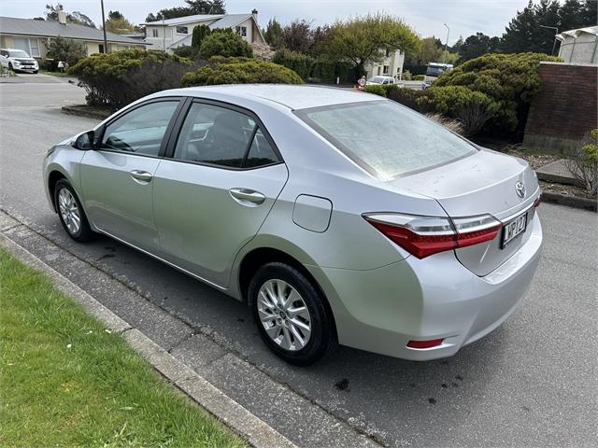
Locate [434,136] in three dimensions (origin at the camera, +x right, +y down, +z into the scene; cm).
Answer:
(94, -61, 332)

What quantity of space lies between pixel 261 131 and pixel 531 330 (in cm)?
238

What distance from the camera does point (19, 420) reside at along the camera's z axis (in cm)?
229

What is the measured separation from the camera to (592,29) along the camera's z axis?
1897 cm

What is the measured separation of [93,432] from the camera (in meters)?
2.23

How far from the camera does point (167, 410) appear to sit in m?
2.37

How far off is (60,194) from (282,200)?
10.5ft

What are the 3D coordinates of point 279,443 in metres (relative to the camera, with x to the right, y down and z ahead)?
(-0.09, 1.03, 2.23)

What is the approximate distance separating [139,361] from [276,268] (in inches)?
37.7

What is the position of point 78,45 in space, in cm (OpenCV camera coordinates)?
(-2455, -1996, 5309)

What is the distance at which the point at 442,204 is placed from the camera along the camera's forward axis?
2299 mm

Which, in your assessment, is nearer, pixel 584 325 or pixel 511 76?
pixel 584 325

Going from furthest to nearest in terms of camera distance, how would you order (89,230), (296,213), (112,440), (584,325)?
(89,230)
(584,325)
(296,213)
(112,440)

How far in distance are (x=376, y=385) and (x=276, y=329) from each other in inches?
27.2

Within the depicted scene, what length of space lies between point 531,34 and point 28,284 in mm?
78480

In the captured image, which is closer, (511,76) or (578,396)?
(578,396)

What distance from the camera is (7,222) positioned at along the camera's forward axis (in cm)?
549

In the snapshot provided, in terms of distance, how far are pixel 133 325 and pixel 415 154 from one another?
2294mm

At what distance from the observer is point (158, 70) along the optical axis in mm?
15930

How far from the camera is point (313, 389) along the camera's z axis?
110 inches

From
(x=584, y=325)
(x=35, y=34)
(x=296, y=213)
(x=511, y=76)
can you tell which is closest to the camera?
(x=296, y=213)

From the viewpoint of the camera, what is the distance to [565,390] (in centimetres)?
280

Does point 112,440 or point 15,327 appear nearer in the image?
point 112,440
